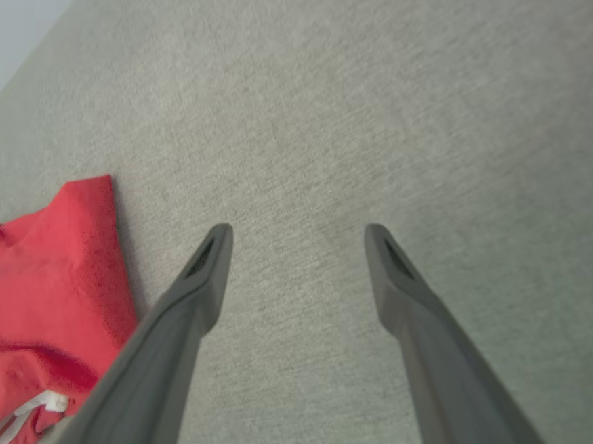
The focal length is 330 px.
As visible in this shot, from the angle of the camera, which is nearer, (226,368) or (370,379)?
(370,379)

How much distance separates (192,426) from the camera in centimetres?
19.2

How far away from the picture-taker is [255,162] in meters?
0.180

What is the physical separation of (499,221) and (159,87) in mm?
216

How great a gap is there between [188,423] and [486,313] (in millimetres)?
172

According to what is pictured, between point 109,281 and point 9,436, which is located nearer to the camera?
point 109,281

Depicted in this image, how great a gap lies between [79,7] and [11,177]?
183 millimetres

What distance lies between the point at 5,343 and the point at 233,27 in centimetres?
25.4

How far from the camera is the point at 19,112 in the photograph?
0.339 metres

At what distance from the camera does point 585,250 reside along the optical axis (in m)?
0.119

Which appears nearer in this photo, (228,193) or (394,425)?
(394,425)

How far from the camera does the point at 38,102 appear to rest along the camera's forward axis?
1.037 feet

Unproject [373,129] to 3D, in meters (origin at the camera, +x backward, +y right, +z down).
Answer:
(-0.154, 0.036, -0.043)

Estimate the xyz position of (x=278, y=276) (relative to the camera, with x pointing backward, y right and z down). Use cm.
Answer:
(-17.0, -0.9, 2.8)

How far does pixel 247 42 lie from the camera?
0.192 meters

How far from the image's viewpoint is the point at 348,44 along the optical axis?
0.163 m

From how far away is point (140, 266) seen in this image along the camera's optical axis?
0.699 feet
